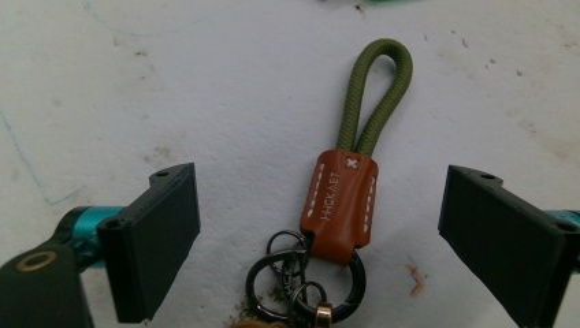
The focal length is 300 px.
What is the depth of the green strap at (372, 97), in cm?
12.9
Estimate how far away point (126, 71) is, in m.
0.133
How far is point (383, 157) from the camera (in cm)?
12.4
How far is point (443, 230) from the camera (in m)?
0.094
